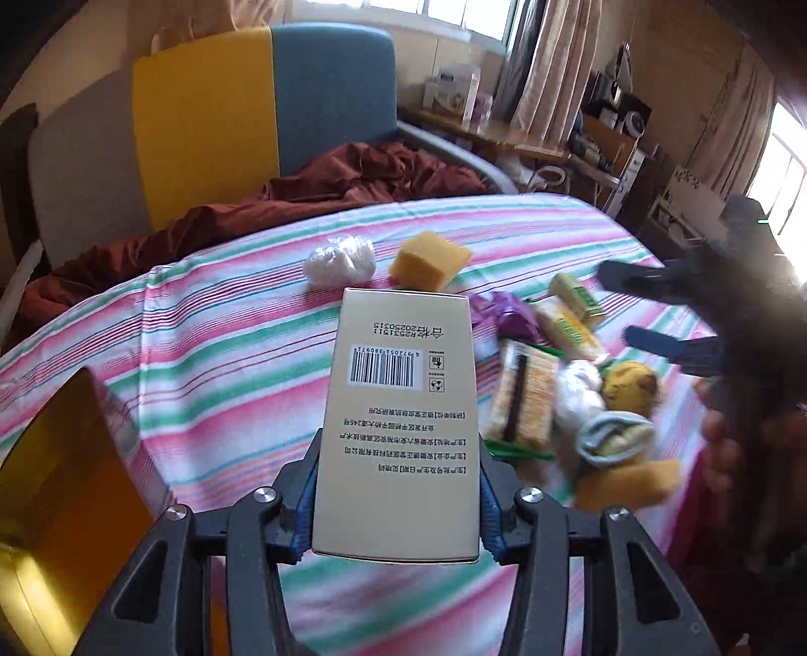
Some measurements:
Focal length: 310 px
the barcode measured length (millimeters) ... 24
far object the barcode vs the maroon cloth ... maroon cloth
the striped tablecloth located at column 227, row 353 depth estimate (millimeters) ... 224
